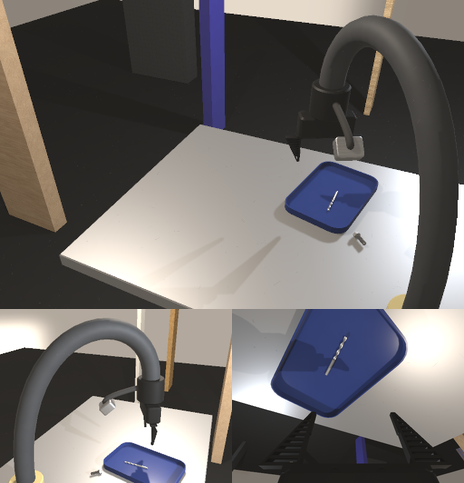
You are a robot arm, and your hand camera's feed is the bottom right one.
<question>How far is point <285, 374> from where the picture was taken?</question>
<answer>8.1 inches</answer>
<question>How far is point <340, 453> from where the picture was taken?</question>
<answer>96.9 inches</answer>
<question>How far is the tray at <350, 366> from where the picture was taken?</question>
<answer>7.7 inches</answer>
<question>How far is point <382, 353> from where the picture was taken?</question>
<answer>7.1 inches</answer>
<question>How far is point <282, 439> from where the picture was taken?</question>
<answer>80.9 inches</answer>
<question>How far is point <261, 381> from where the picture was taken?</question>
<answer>8.5 inches</answer>
